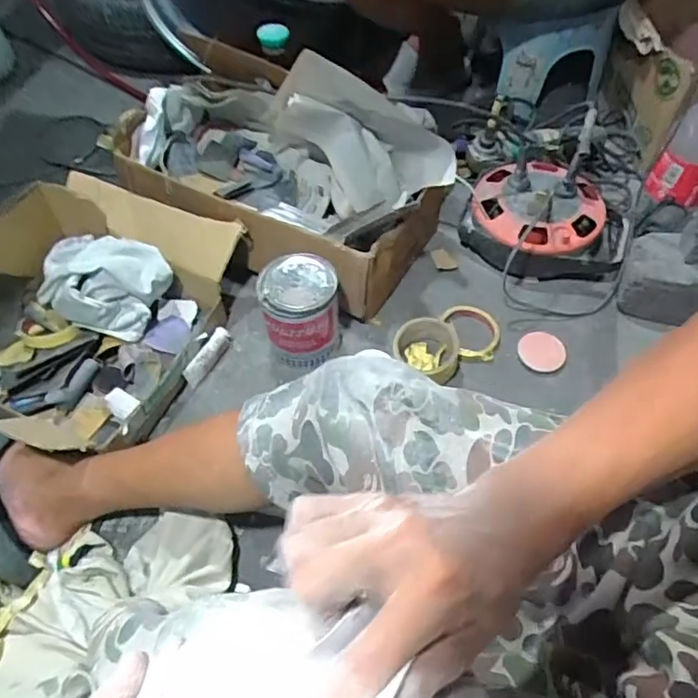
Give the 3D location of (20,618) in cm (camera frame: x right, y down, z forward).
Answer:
(-34.1, 27.9, 58.9)

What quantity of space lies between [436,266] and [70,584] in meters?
0.663

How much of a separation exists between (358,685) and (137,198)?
758 millimetres

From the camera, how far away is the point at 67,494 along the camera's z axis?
2.140ft

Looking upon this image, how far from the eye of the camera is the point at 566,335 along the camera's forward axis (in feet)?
2.791

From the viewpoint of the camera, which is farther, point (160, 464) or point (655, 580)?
point (160, 464)

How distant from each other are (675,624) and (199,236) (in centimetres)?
69.5

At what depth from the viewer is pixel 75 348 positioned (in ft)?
2.535

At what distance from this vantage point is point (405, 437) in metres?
0.458

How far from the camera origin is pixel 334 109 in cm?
78.7

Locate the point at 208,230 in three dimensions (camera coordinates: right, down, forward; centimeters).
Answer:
(-20.0, -16.8, 80.4)

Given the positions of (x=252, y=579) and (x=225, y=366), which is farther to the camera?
(x=225, y=366)

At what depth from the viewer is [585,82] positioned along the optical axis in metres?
1.104

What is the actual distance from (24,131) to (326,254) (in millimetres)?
772

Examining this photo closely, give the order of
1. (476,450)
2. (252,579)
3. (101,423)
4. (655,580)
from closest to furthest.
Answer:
(655,580) < (476,450) < (252,579) < (101,423)

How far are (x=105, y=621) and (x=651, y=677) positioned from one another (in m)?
0.315

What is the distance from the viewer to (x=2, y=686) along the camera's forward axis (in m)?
0.545

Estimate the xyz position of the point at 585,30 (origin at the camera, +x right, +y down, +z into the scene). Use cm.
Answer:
(41.5, -55.8, 99.5)

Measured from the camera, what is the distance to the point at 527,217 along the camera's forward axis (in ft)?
2.829

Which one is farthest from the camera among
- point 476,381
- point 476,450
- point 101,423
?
point 476,381

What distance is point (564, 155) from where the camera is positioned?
96.8 centimetres

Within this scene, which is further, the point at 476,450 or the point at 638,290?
the point at 638,290

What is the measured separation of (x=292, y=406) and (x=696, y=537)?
321 millimetres
